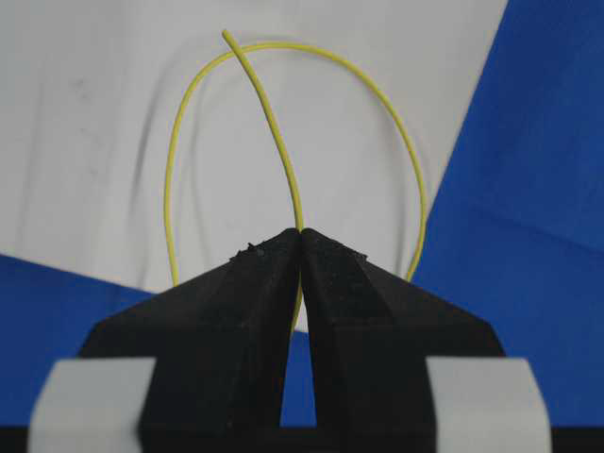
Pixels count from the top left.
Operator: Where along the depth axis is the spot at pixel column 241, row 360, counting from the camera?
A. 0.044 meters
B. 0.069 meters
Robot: B. 0.069 meters
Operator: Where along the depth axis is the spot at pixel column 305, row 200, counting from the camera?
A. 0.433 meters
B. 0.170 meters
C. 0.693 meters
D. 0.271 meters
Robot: D. 0.271 meters
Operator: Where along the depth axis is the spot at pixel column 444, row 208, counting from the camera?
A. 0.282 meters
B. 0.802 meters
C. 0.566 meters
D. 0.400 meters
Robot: A. 0.282 meters
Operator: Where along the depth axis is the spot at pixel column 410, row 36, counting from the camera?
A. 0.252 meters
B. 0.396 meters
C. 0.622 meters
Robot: A. 0.252 meters
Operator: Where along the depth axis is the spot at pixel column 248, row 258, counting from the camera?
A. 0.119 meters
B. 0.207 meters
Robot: A. 0.119 meters
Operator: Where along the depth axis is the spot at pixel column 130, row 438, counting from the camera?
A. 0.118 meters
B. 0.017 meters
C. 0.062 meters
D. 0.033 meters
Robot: C. 0.062 meters
